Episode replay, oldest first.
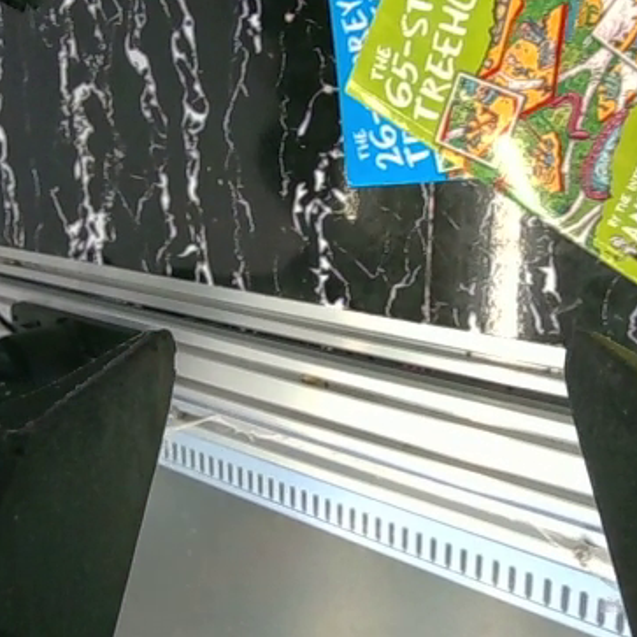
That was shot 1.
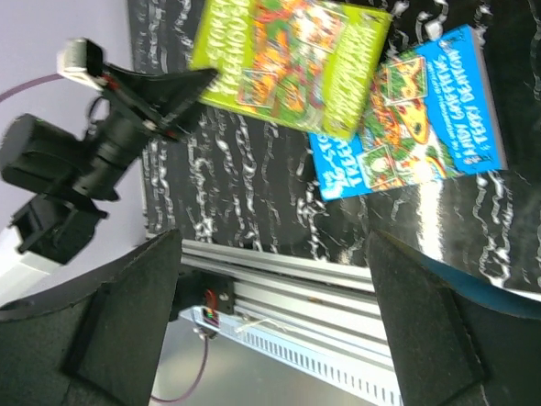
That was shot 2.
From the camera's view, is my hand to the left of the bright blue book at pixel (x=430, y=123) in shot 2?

Yes.

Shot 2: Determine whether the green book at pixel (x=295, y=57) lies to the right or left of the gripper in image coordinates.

Right.

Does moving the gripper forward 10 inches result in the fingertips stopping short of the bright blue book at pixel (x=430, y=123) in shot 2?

No.

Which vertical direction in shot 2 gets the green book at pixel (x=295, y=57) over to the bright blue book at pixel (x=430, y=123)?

Down.

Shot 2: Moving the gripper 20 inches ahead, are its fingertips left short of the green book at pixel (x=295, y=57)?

No.

